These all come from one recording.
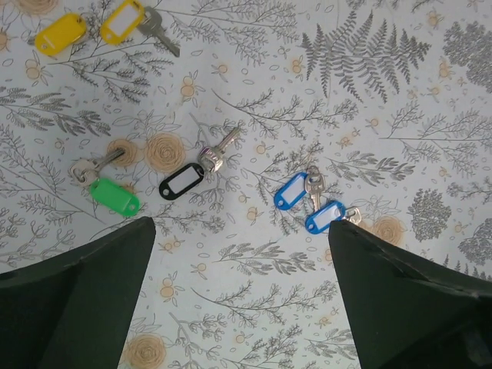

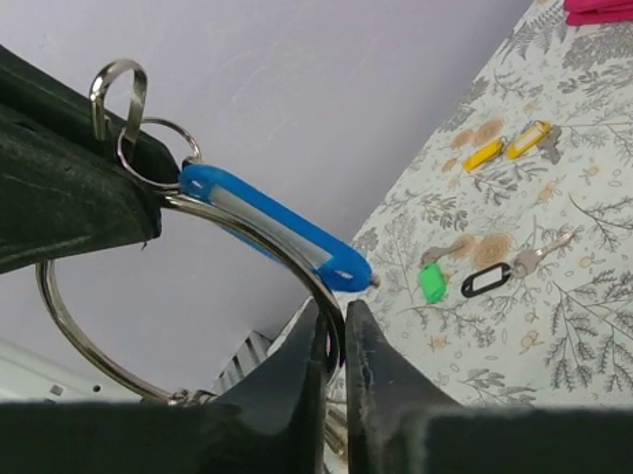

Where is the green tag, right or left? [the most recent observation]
right
